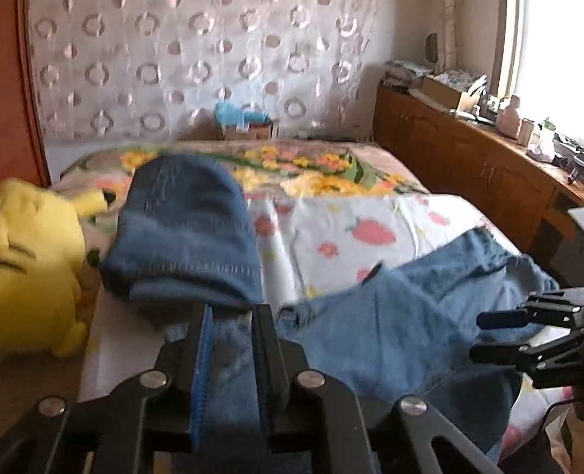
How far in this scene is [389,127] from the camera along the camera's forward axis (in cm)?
219.1

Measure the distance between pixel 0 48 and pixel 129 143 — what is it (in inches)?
52.53

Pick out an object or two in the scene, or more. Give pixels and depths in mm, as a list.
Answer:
- patterned curtain [193, 26]: 1613 mm
- bed [345, 227]: 509 mm

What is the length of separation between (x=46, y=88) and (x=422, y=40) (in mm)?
2641

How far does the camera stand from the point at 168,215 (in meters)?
0.395

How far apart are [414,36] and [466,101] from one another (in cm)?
81.9

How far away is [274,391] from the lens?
74 mm

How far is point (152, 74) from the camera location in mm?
1689

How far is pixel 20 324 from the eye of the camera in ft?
1.235

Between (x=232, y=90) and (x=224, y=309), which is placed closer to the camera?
(x=224, y=309)

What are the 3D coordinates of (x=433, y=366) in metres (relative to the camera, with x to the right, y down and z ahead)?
(0.128, 0.112, 0.262)

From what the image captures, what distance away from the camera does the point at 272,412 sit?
0.230 ft

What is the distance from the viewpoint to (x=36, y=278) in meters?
0.415

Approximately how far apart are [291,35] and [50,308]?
200.5 centimetres

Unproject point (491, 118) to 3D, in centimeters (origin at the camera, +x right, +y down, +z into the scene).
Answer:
(123.3, -68.3, 165.7)

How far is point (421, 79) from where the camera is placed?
185.2cm

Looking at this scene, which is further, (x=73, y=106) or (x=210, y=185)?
(x=73, y=106)

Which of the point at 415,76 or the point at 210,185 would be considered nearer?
the point at 210,185
